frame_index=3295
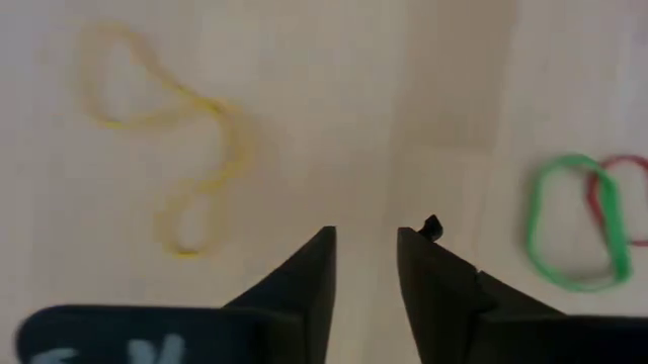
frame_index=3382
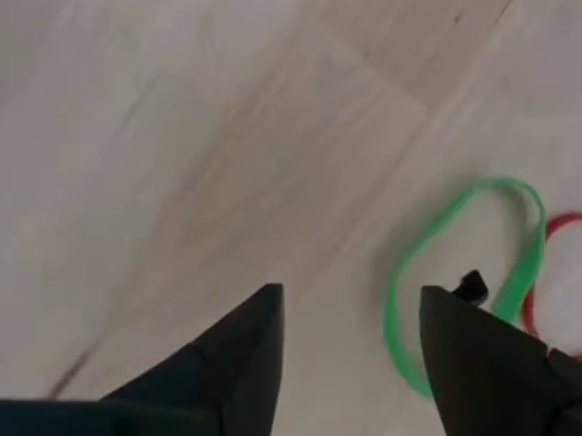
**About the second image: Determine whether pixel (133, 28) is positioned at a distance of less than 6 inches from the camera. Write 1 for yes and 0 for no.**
1

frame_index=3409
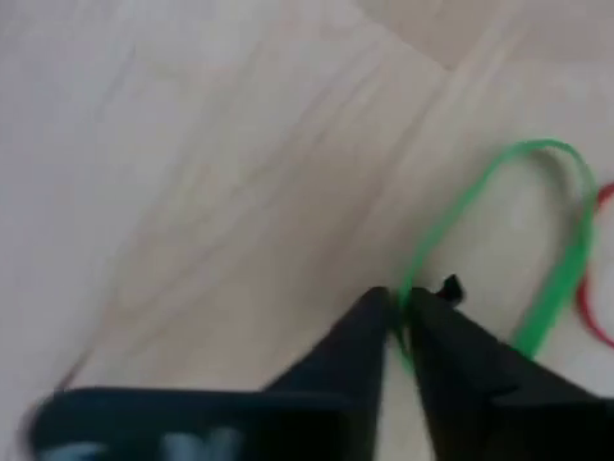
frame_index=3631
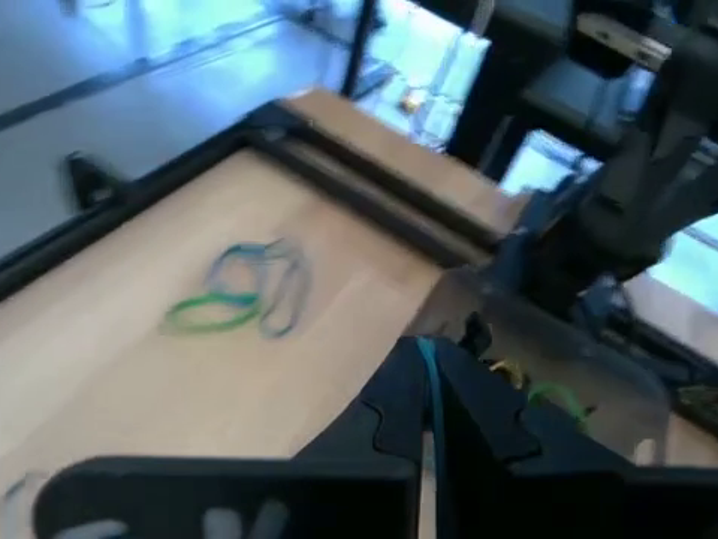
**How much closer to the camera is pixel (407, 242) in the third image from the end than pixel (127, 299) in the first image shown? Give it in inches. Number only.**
0.9

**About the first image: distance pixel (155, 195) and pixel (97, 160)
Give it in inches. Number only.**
1.2

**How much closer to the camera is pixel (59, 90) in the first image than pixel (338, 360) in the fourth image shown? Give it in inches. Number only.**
9.9

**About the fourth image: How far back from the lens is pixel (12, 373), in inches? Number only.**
13.3

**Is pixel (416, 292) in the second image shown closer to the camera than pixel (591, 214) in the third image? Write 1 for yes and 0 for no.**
0

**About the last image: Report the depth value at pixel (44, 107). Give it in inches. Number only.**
70.4

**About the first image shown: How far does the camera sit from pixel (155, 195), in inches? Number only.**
6.1

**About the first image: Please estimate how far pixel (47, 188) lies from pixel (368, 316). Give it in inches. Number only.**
6.6

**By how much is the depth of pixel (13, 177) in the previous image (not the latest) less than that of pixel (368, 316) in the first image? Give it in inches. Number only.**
2.8

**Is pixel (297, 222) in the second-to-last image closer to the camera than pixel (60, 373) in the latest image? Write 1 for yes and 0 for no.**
1

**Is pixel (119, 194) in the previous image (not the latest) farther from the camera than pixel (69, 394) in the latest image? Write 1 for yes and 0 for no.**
0

